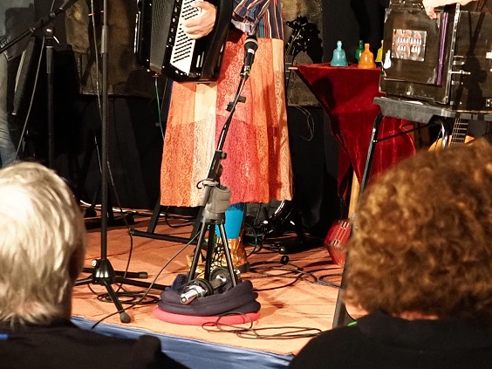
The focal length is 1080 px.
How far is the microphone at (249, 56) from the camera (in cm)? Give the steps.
Edges: (252, 36), (247, 76)
Actual size across the view ≈ 15.2 cm
Size in pixels = √((252 − 247)² + (76 − 36)²) = 40 px
Distance from the camera = focal length × actual size ÷ size in pixels = 1080 × 15.2 ÷ 40 = 410.4 cm
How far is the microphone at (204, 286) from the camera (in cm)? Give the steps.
Edges: (179, 297), (230, 277)
Actual size across the view ≈ 20.7 cm
Size in pixels = √((230 − 179)² + (297 − 277)²) = 55 px
Distance from the camera = focal length × actual size ÷ size in pixels = 1080 × 20.7 ÷ 55 = 406.5 cm
